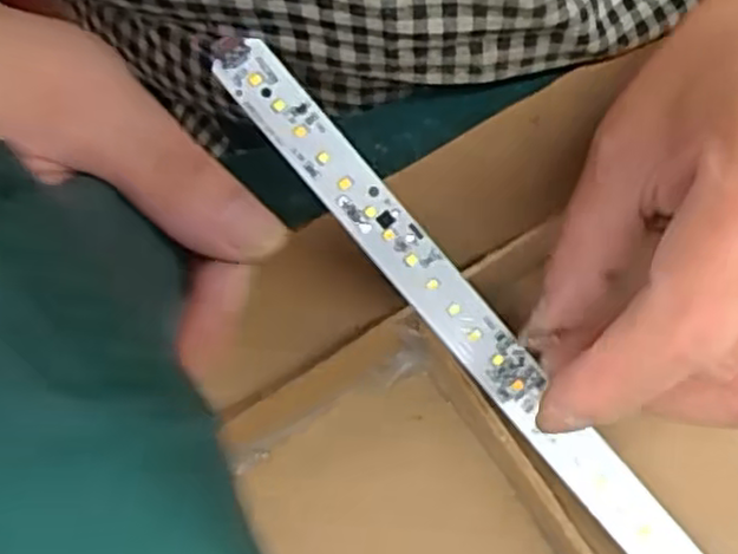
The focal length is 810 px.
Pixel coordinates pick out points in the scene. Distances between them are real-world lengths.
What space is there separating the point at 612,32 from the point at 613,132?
0.112 meters

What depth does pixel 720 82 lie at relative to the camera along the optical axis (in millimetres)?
162

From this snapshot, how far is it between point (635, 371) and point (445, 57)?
0.161 m

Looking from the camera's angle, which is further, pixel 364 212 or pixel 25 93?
pixel 364 212

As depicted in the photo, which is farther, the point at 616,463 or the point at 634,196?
the point at 616,463

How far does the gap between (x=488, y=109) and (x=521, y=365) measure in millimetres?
109

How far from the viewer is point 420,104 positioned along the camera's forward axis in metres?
0.308

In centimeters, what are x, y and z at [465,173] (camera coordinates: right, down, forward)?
(3.7, -3.8, 30.0)

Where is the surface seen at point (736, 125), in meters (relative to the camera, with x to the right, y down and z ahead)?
(0.071, -0.029, 0.150)

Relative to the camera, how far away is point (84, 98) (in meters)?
0.188

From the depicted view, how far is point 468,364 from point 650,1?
0.159 metres

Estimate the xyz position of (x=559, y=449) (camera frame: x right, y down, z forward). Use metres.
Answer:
(0.058, 0.053, 0.241)

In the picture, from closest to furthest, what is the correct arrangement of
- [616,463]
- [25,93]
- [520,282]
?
[25,93] → [616,463] → [520,282]

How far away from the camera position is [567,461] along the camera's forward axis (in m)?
0.240

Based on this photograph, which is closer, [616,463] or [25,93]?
[25,93]

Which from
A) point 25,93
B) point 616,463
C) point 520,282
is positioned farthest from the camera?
point 520,282

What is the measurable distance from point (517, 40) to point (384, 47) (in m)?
0.047

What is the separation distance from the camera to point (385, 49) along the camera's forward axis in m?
0.273

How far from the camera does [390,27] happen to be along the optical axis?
260mm

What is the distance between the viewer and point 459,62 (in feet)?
0.922

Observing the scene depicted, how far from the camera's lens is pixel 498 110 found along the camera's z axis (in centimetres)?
30.2

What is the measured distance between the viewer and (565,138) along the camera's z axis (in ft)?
0.985
